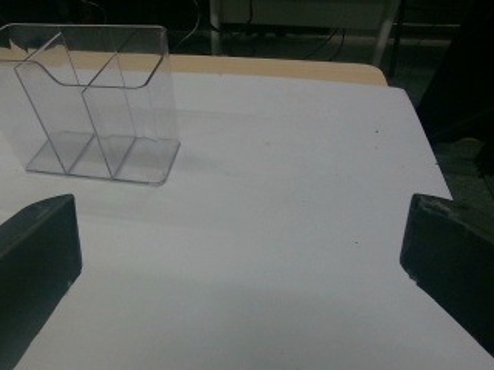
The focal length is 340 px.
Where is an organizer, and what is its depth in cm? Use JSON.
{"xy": [53, 117], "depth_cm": 23.6}
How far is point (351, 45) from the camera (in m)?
1.77
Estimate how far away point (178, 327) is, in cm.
18.6
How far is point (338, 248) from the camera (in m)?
0.21
